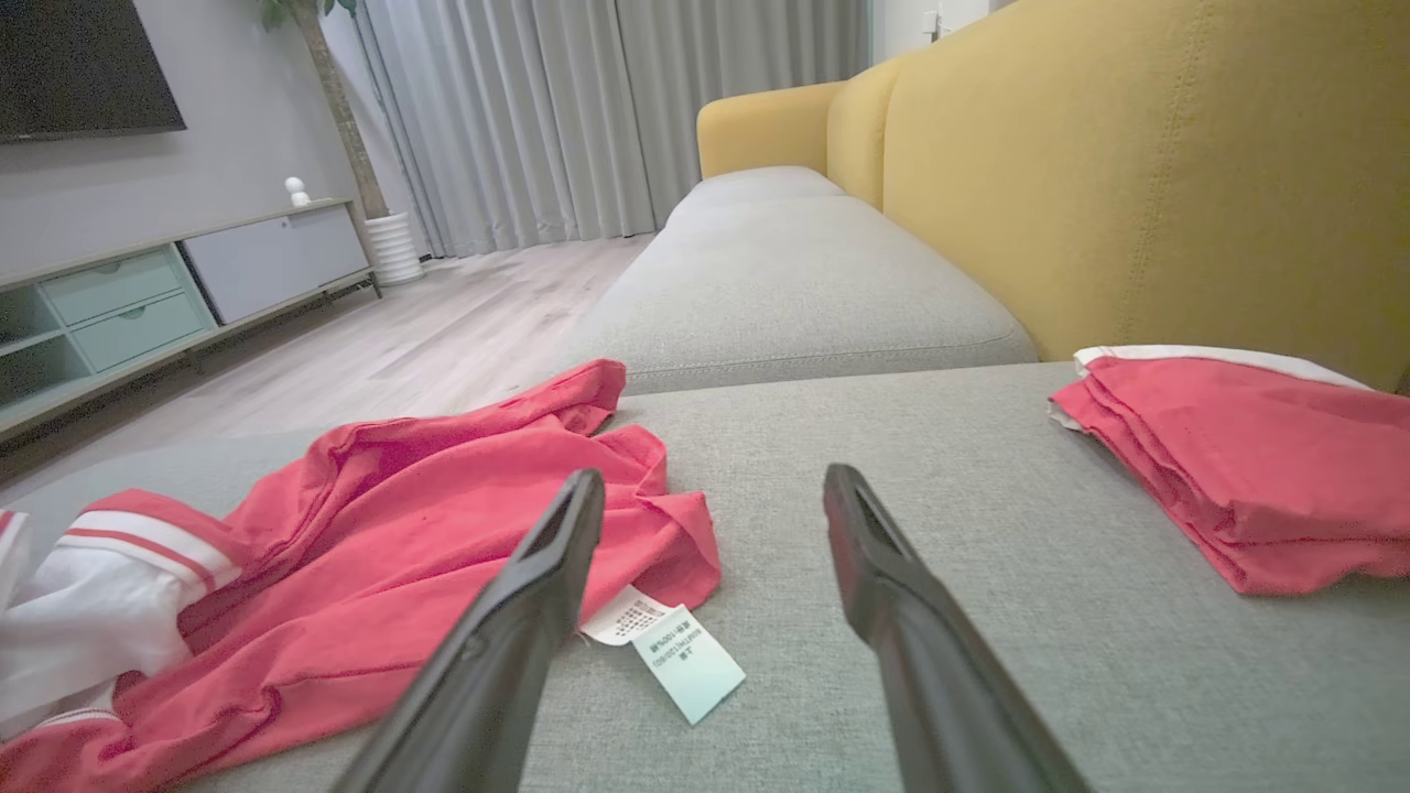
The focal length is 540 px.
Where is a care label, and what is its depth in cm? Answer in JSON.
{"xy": [683, 653], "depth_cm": 18.8}
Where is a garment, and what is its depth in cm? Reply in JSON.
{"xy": [1265, 447], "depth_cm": 20.9}
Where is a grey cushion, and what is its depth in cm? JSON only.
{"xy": [780, 290], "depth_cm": 65.4}
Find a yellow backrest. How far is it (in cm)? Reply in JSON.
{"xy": [1148, 147], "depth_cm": 42.3}
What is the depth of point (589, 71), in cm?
311.7
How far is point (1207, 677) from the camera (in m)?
0.17
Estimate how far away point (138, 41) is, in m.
1.87
